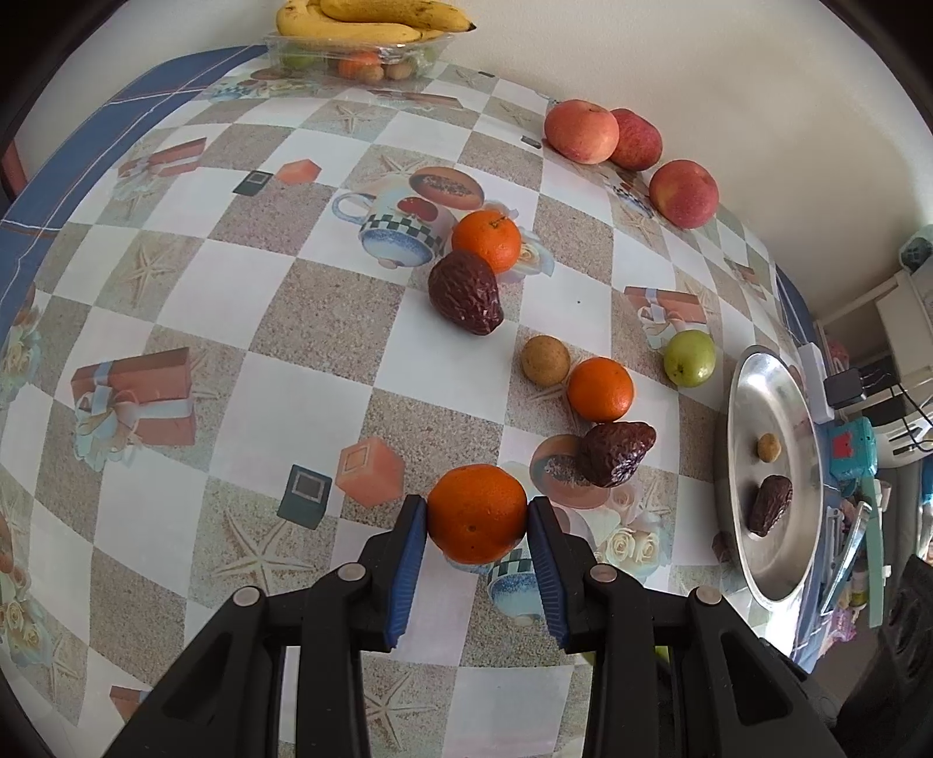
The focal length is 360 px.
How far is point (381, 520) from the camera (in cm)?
14.6
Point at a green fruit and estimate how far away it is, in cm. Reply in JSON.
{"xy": [688, 357], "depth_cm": 20.1}
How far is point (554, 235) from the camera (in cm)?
22.7
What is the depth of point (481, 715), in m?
0.131
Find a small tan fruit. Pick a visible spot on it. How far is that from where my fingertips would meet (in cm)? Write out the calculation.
Where the fingertips would meet: at (471, 503), depth ≈ 13.1 cm
Small tan fruit: at (545, 360), depth ≈ 17.3 cm
Forward = object depth − fingertip depth = 17.3 − 13.1 = 4.2 cm
Right of the fingertips ≈ 3.6 cm
Down from the fingertips ≈ -5.9 cm
Distance = √(forward² + right² + down²) = √(4.2² + 3.6² + (-5.9)²) = 8.1 cm
